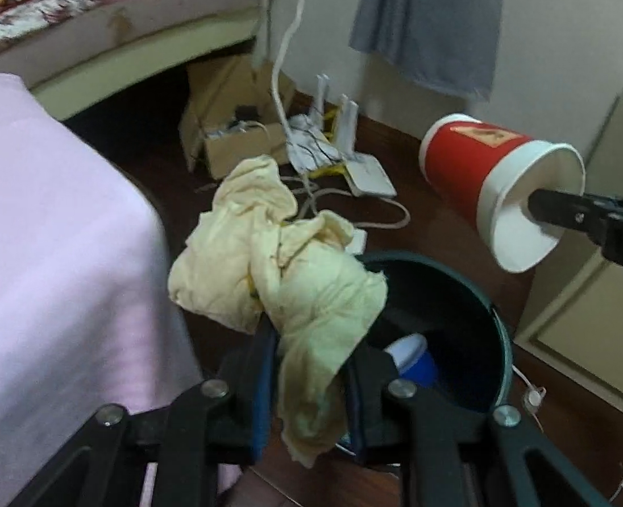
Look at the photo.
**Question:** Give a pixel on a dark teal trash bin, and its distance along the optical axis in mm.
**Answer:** <494, 319>, 344mm

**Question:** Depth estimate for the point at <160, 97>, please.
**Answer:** 1094mm

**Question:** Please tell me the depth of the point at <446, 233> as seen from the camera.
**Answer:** 767mm

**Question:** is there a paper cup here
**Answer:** yep

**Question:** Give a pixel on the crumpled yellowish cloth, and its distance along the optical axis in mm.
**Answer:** <283, 268>, 121mm

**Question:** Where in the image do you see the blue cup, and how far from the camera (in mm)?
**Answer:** <411, 359>, 435mm

